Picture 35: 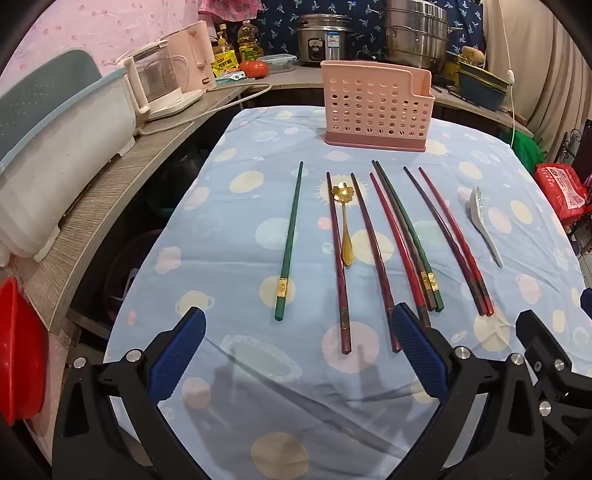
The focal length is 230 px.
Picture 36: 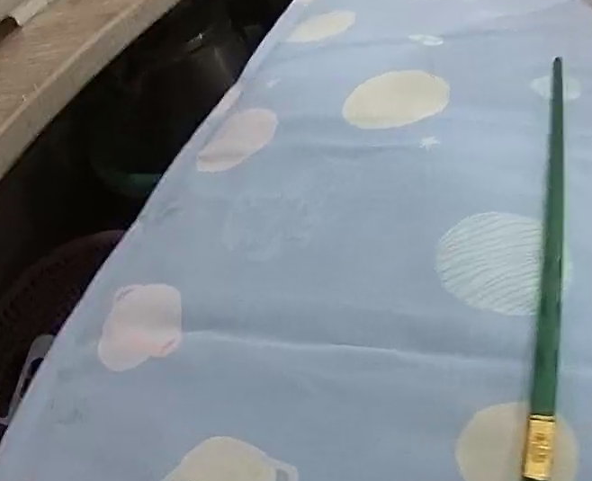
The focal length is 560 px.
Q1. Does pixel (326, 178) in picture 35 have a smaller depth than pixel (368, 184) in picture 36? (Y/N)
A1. N

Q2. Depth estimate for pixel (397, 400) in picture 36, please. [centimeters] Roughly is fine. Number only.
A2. 16

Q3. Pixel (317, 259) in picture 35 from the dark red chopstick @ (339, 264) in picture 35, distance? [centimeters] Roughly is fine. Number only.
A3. 2

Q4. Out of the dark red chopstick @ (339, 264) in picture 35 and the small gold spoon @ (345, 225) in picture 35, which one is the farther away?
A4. small gold spoon

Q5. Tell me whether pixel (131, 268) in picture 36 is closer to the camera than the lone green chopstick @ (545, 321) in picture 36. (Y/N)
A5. N

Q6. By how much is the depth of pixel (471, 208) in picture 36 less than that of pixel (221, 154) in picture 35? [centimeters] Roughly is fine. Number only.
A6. 19

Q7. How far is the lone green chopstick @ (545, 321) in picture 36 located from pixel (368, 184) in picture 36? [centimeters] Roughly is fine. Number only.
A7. 10

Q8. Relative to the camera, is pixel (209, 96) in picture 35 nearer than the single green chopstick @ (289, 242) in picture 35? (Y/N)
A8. N

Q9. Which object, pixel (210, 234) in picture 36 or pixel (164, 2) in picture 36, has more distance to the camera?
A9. pixel (164, 2) in picture 36

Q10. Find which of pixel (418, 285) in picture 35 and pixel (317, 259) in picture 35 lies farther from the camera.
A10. pixel (317, 259) in picture 35

